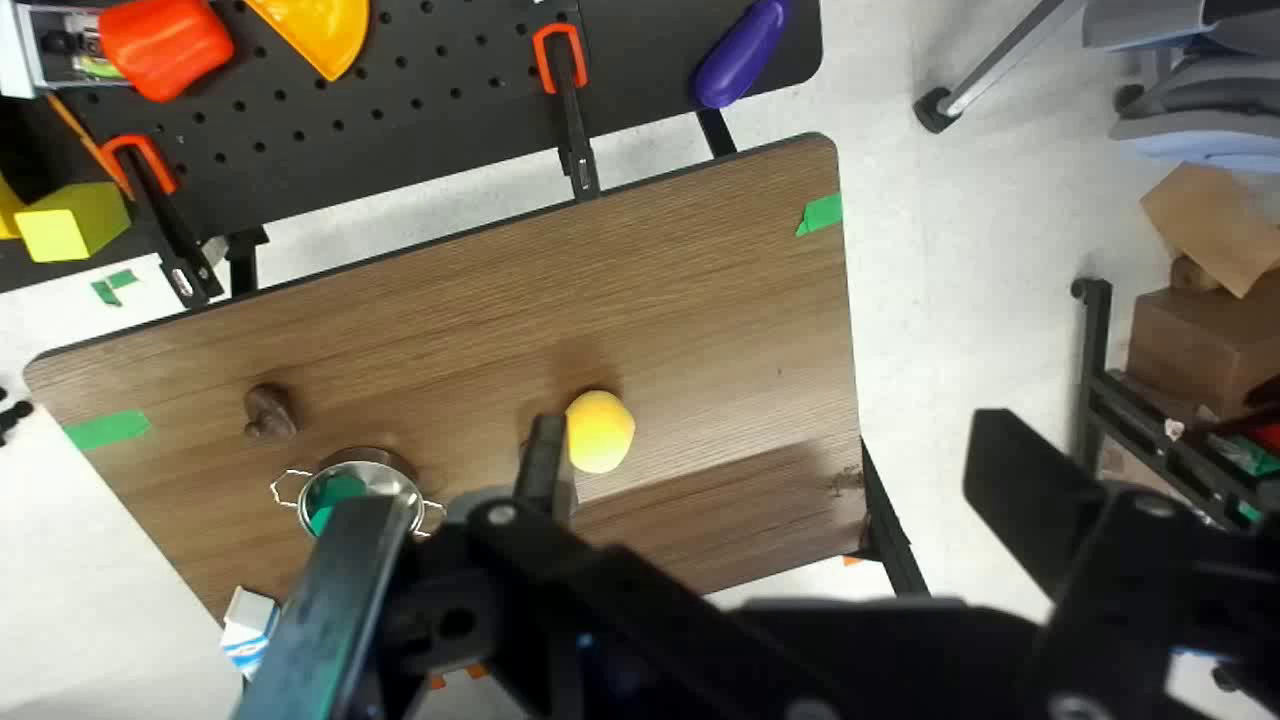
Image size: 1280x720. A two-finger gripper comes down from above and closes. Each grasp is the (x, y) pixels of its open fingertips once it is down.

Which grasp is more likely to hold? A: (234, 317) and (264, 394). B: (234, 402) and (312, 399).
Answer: B

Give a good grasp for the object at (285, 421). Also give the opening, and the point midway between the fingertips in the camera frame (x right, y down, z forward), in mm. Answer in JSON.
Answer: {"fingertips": [[238, 410], [313, 402]], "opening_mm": 56, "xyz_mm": [-285, 34, 571]}

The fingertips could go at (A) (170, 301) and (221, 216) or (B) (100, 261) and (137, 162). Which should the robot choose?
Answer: A

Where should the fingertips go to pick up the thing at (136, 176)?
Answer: [[135, 239], [202, 213]]

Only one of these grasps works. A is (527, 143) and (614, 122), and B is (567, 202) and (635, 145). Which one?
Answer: A

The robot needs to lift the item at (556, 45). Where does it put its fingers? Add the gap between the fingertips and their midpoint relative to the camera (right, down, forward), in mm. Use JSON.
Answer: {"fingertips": [[538, 130], [598, 116]], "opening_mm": 41, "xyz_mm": [-50, -160, 490]}

